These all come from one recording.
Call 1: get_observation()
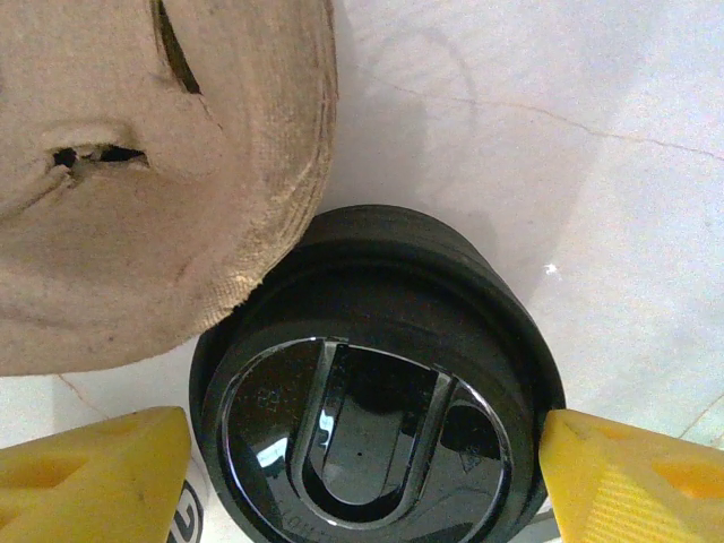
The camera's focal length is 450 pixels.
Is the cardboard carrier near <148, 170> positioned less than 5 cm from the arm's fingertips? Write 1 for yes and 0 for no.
0
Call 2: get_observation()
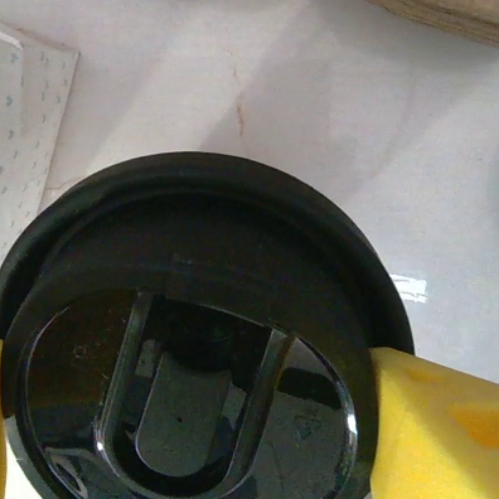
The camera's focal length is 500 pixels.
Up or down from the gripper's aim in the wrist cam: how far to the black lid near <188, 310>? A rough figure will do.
2 cm up
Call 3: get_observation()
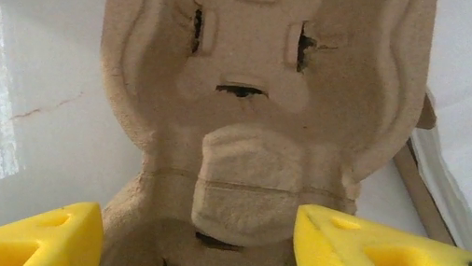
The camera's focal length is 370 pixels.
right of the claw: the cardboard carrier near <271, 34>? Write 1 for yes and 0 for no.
1
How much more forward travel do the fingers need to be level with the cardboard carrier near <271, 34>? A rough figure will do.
8 cm
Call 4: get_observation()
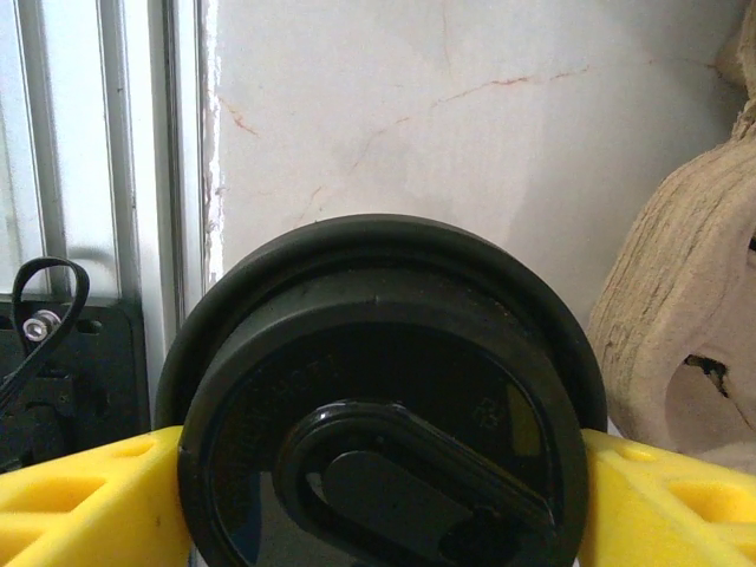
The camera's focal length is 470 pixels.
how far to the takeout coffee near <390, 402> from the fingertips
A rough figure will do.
2 cm
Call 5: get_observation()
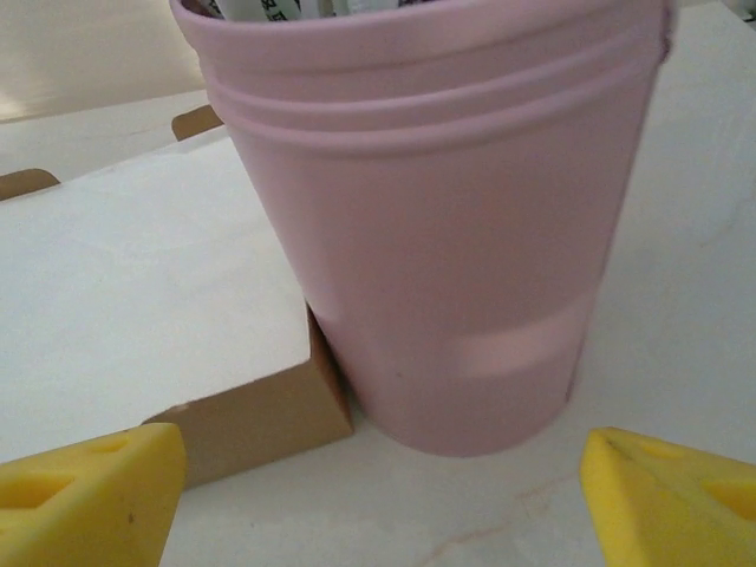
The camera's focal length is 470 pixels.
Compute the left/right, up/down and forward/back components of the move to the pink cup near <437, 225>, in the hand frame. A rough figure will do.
1 cm right / 4 cm up / 1 cm forward
